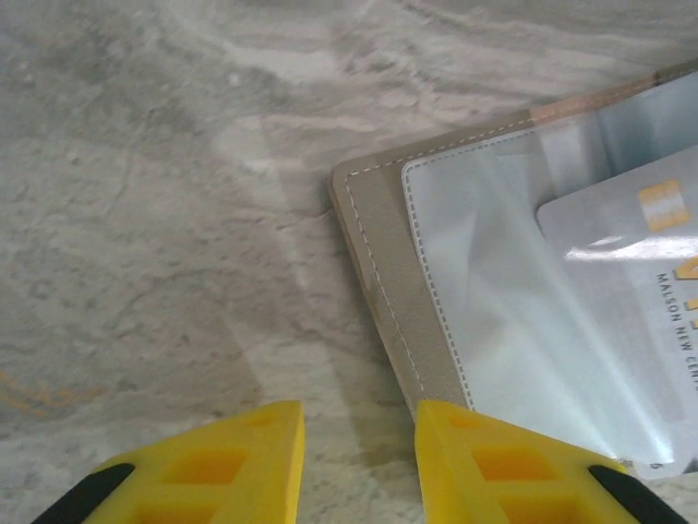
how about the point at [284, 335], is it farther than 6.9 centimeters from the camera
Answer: yes
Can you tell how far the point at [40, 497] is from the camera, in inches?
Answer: Seen from the camera, the point at [40, 497] lies at a depth of 3.4 inches.
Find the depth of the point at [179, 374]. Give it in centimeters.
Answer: The z-distance from the camera to the point at [179, 374] is 9.3 centimeters.
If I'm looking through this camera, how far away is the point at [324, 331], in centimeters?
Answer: The camera is separated from the point at [324, 331] by 10.1 centimeters.
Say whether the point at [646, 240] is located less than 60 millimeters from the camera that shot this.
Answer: no
